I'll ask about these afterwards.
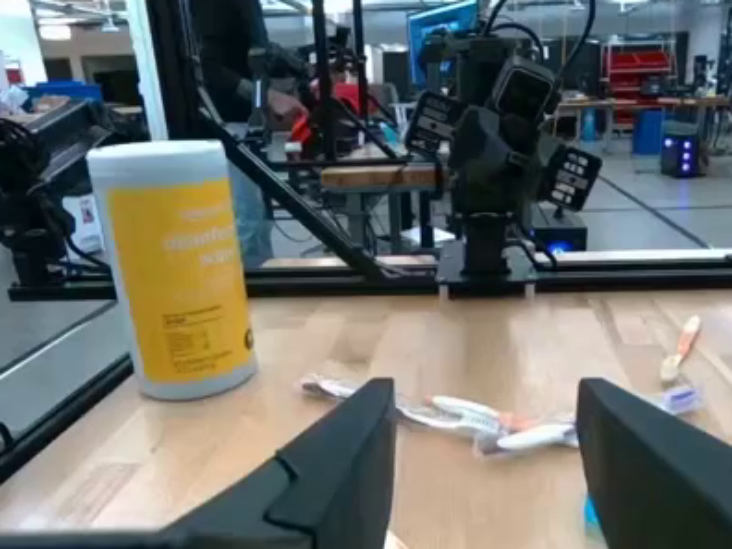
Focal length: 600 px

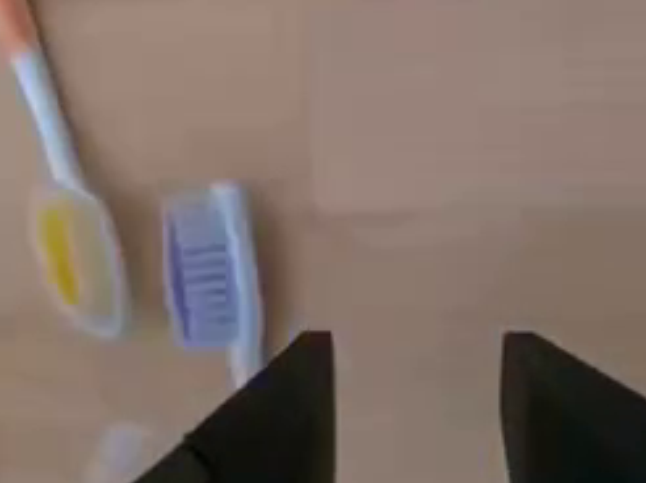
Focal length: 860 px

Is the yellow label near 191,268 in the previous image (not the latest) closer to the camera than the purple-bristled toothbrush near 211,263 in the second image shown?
no
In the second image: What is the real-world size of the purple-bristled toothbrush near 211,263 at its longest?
around 3.3 centimetres
